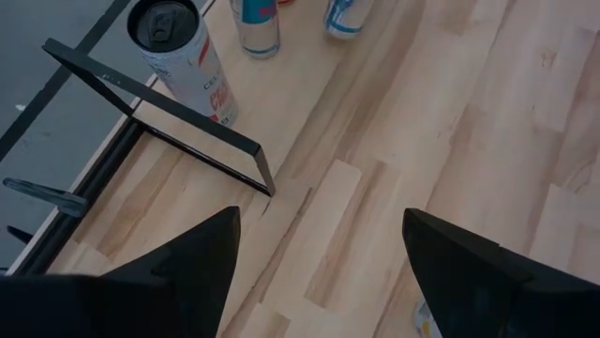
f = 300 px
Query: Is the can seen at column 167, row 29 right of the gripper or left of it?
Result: left
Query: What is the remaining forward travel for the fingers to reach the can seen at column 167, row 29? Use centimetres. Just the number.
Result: 15.4
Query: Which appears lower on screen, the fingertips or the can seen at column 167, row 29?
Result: the fingertips
